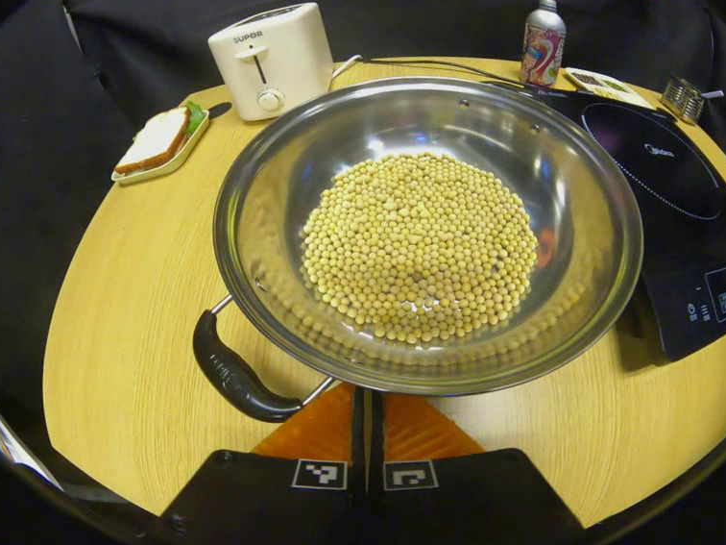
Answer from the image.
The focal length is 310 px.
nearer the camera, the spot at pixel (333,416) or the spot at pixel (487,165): spot at pixel (333,416)
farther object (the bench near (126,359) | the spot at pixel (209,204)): spot at pixel (209,204)
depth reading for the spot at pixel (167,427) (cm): 16.7
